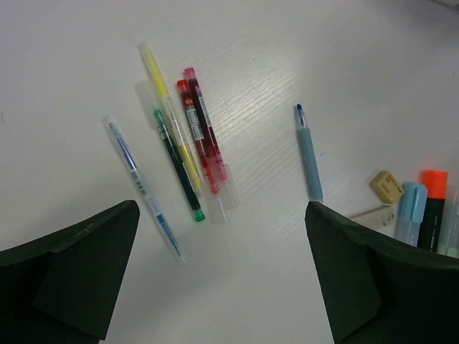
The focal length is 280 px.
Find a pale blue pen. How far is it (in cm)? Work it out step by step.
Position in the image: (122, 147)
Edge pixels: (106, 117), (182, 259)
Apparent size = sqrt((182 - 106)^2 + (259 - 117)^2) = 161 px
Actual size: about 15.1 cm
Depth = focal length * actual size / apparent size = 280 * 15.1 / 161 = 26.3 cm
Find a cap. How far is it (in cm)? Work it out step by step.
Position in the image: (434, 179)
Edge pixels: (432, 198), (435, 170)
Apparent size = sqrt((435 - 432)^2 + (198 - 170)^2) = 28 px
Actual size: about 3.2 cm
Depth = focal length * actual size / apparent size = 280 * 3.2 / 28 = 32.0 cm
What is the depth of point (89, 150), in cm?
25.1
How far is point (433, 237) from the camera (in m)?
0.32
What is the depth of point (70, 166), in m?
0.25
